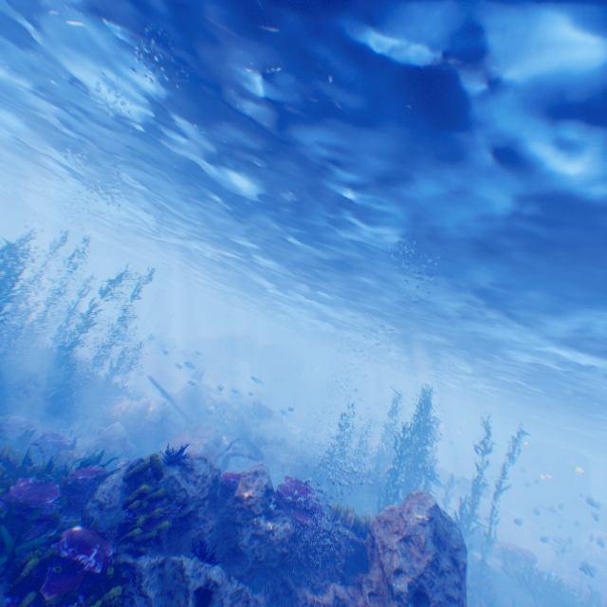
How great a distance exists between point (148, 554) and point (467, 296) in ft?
48.9

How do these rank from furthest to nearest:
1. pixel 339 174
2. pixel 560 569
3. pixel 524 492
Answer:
pixel 524 492 > pixel 560 569 > pixel 339 174

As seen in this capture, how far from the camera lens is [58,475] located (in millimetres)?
7078

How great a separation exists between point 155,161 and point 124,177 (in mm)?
4937

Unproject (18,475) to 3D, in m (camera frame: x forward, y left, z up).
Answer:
(6.87, 6.45, -3.90)

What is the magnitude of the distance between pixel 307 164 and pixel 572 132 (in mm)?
6873

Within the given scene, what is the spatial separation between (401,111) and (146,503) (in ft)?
33.7

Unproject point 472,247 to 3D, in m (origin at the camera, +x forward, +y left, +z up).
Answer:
(10.93, -6.10, 2.03)

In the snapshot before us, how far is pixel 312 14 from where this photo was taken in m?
6.06

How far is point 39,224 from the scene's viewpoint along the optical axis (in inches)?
2175

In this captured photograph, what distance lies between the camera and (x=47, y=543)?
5.59m

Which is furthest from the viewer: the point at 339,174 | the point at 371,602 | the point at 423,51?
the point at 339,174

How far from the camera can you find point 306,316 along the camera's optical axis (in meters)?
35.2

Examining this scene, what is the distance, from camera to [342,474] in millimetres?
19391

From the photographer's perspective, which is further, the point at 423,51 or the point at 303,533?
the point at 303,533

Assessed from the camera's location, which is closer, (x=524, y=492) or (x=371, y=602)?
(x=371, y=602)

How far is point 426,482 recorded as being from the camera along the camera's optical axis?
1678cm

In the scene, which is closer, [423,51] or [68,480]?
[423,51]

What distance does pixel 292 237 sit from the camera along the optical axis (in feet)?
53.8

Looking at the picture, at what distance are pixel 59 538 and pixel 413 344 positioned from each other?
26.3 m

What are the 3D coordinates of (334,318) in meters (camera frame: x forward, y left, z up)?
(30.44, -3.09, -1.47)

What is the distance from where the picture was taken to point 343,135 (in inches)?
337

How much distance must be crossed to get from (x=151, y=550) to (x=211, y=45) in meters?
11.3
